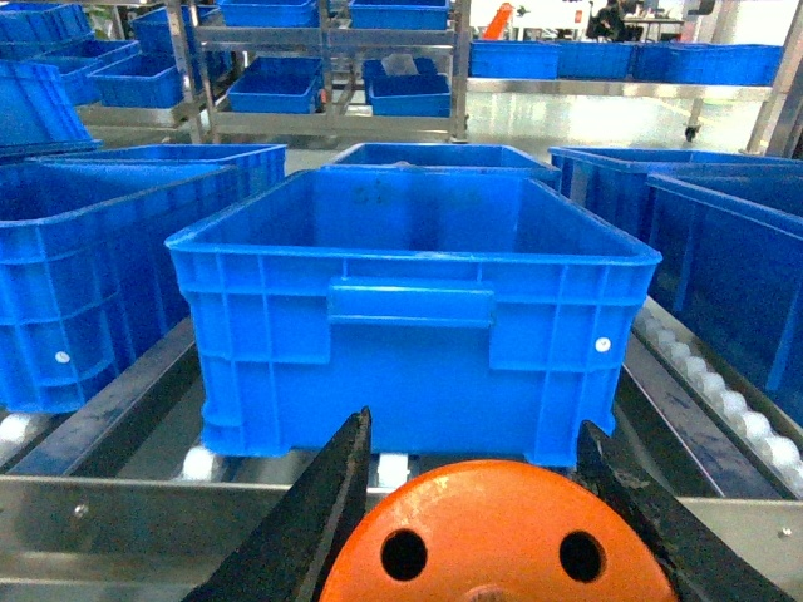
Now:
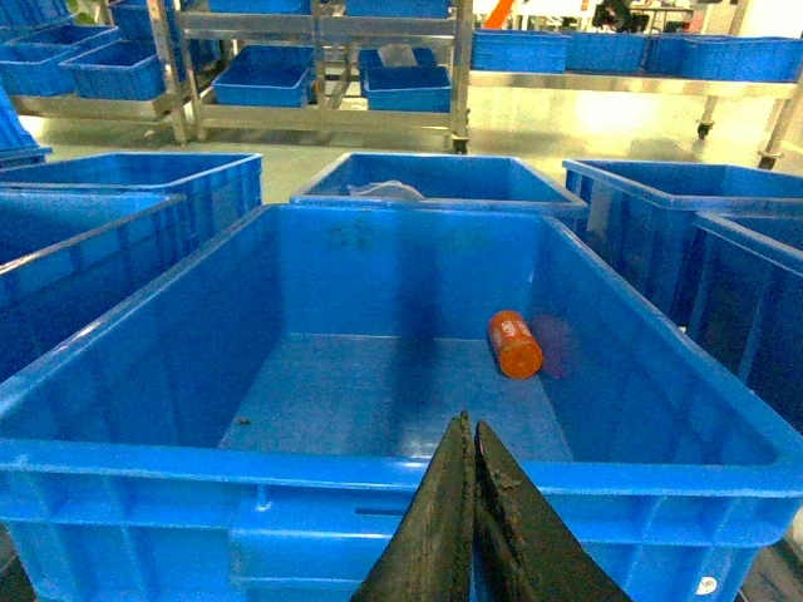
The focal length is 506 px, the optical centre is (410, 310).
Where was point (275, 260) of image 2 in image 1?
[311, 213]
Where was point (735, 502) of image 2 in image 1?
[607, 270]
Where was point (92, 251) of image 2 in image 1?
[180, 196]
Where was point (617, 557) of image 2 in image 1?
[547, 315]
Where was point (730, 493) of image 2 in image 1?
[603, 262]
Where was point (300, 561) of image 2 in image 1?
[367, 304]
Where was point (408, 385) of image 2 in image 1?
hidden
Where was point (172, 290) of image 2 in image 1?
[255, 206]
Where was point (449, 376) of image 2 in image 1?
hidden
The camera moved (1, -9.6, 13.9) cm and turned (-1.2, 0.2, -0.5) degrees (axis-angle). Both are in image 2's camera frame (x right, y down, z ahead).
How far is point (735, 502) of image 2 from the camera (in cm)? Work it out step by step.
In image 1: (607, 270)
Lens distortion: small
With the camera's turn undone = (607, 270) rotated by (1.2, -0.2, 0.5) degrees = (606, 261)
Parallax in y = 261 - 502 = -241 px
Pixels from centre = 261 - 310 = -49 px
Depth = (focal length * move down - pixels from centre * move ahead) / parallax = (506 * (-9.6) - (-49) * 13.9) / (-241) = (-4857.6 - (-681.1)) / (-241) = -4176.5 / (-241) = 17.3 cm
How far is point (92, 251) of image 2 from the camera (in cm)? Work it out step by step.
In image 1: (180, 196)
Lens distortion: small
With the camera's turn undone = (180, 196) rotated by (1.2, -0.2, 0.5) degrees = (178, 183)
Parallax in x = 178 - 92 = 86 px
Pixels from centre = 178 - 410 = -232 px
Depth = (focal length * move right - pixels from centre * move ahead) / parallax = (506 * 1 - (-232) * 13.9) / 86 = (506 - (-3224.8)) / 86 = 3730.8 / 86 = 43.4 cm
